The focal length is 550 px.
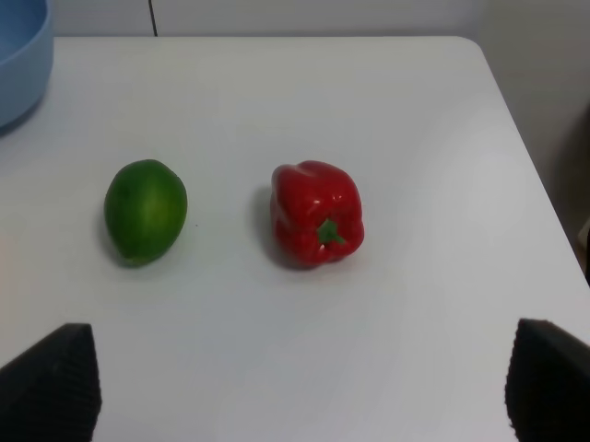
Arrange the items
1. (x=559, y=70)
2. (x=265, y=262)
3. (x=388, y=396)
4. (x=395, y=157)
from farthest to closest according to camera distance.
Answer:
(x=559, y=70), (x=395, y=157), (x=265, y=262), (x=388, y=396)

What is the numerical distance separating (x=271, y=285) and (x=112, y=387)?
0.138m

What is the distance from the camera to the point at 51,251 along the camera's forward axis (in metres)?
0.463

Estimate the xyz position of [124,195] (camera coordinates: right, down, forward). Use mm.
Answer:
(-130, -22, 432)

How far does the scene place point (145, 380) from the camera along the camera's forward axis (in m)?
0.395

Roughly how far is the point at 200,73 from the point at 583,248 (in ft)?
3.392

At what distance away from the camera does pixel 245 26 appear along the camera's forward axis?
2.149 ft

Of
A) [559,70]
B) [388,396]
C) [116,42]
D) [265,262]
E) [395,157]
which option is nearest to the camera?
[388,396]

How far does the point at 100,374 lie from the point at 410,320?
23.2cm

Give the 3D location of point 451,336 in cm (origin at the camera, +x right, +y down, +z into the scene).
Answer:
(12.0, 8.5, 42.2)

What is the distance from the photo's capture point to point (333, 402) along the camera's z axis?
1.273ft

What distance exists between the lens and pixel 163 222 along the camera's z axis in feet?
1.410

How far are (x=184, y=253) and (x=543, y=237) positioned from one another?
0.307 meters

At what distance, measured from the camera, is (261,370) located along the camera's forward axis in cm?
40.2

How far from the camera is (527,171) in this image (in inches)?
20.95

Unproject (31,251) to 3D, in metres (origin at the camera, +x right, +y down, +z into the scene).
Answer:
(-0.215, 0.023, 0.462)

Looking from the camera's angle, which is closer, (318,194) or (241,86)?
(318,194)

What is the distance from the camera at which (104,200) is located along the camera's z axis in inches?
19.67

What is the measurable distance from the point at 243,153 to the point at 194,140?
0.173ft

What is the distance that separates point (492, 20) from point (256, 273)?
51.7cm

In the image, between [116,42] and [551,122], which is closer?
[116,42]

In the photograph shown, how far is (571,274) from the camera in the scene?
45.8 cm

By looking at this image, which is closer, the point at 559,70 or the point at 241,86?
the point at 241,86
